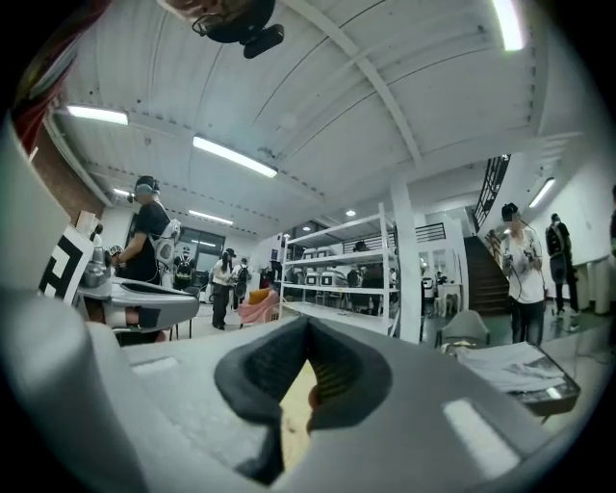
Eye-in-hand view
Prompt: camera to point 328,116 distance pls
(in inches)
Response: Approximately 55.5 in.

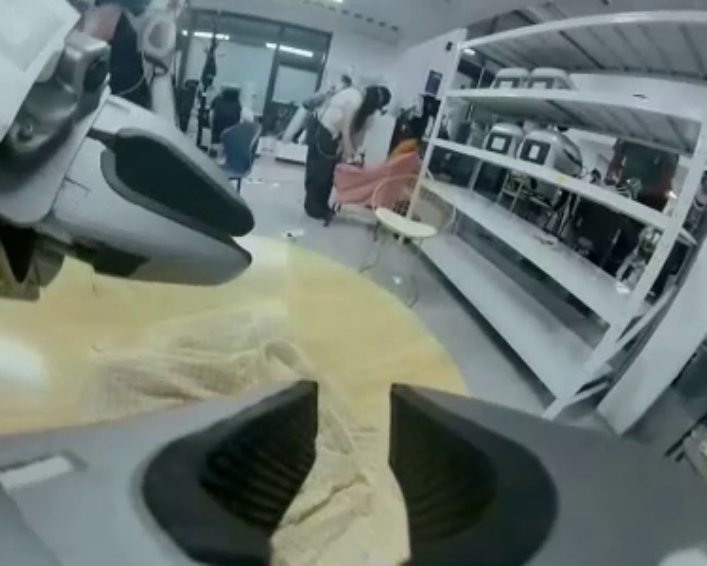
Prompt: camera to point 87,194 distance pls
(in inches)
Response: Approximately 3.5 in.

